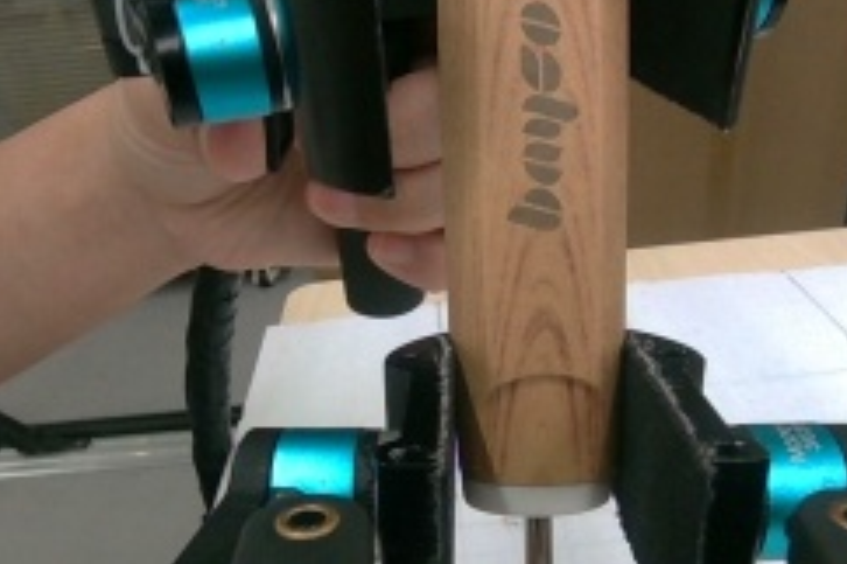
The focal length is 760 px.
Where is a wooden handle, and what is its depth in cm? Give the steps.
Location: (533, 5)
Edges: (449, 232), (624, 232)
Span in the image = 624 - 449 = 175 px
Physical span ≈ 2.1 cm
Distance = focal length · physical span / span in the image = 760 · 2.1 / 175 = 9.1 cm
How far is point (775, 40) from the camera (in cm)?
179.3
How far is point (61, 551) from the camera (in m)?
1.27
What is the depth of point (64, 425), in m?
1.51
